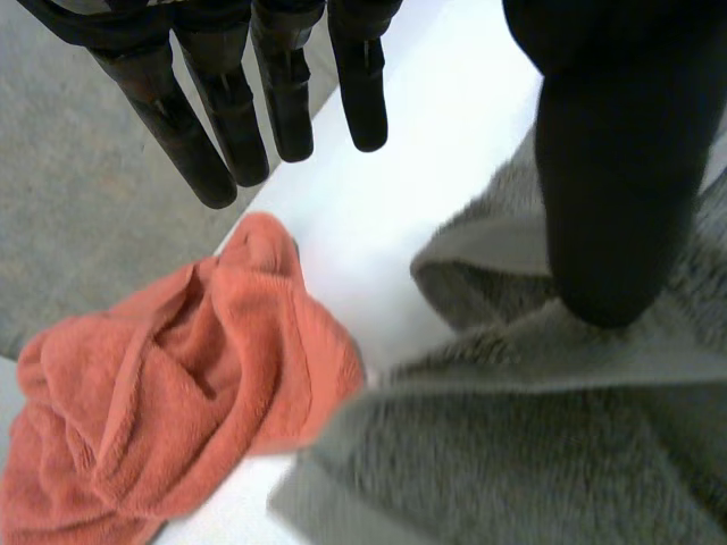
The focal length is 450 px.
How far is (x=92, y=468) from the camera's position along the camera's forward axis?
11.86 inches

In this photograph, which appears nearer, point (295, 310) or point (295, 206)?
point (295, 310)

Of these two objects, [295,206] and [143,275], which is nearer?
[295,206]

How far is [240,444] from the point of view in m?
0.29

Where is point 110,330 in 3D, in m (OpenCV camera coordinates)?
(-0.184, 0.040, 0.321)

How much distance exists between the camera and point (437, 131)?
37.8 centimetres

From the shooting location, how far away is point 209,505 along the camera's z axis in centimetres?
29.1

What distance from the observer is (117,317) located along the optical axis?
1.166 feet

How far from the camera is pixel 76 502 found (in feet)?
1.00

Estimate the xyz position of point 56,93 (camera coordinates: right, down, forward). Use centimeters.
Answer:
(-35.2, -20.9, 50.5)

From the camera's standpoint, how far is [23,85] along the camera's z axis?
19.31 inches

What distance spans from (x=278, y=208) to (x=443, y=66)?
0.22 meters

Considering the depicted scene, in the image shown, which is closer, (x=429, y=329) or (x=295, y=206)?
(x=429, y=329)

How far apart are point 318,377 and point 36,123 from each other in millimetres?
491

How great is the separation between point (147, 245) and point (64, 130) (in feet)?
0.55

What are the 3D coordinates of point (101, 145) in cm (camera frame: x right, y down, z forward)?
(-32.2, -16.0, 54.1)

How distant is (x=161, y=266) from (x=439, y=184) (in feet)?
1.48

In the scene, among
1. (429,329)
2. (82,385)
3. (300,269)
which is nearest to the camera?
(429,329)

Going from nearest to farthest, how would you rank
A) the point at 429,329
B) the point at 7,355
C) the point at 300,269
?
the point at 429,329 < the point at 300,269 < the point at 7,355

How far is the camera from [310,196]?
457 mm

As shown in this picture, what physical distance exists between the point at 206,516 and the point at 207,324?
13.2 cm

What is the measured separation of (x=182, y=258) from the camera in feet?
2.08

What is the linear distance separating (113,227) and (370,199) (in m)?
0.39
